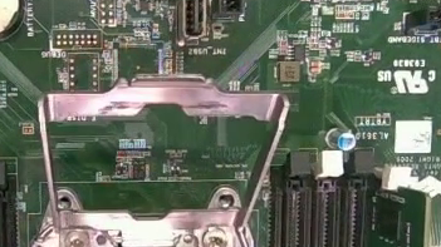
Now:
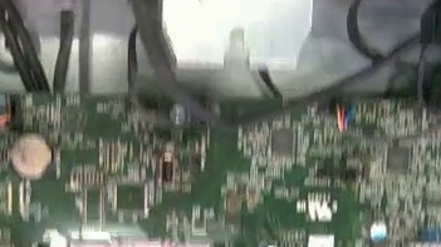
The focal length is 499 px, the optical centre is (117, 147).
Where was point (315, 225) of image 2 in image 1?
[405, 99]
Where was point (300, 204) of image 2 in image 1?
[383, 73]
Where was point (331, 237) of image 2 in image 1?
[427, 120]
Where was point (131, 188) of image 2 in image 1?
[138, 52]
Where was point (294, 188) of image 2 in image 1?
[374, 51]
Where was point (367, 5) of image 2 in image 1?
out of view
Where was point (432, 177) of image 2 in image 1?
out of view
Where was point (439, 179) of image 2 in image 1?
out of view
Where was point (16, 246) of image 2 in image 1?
out of view
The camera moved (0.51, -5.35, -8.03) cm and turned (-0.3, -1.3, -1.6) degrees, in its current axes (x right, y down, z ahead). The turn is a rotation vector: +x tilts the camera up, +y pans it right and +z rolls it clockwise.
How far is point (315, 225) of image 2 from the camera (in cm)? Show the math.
Match in image 1: (405, 99)
Lens distortion: small
Corrected for the turn = (405, 99) rotated by (0.3, 1.3, 1.6) degrees = (422, 104)
Shift in y = 104 - 225 = -121 px
Pixels from centre = 104 - 147 = -43 px
Depth = (focal length * move down - pixels from centre * move ahead) / shift = (499 * (-5.35) - (-43) * (-8.03)) / (-121) = (-2669.65 - 345.29) / (-121) = -3014.94 / (-121) = 24.9 cm
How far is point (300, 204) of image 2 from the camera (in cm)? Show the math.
Match in image 1: (383, 73)
Lens distortion: small
Corrected for the turn = (383, 73) rotated by (0.3, 1.3, 1.6) degrees = (400, 77)
Shift in y = 77 - 204 = -127 px
Pixels from centre = 77 - 147 = -70 px
Depth = (focal length * move down - pixels from centre * move ahead) / shift = (499 * (-5.35) - (-70) * (-8.03)) / (-127) = (-2669.65 - 562.1) / (-127) = -3231.75 / (-127) = 25.4 cm
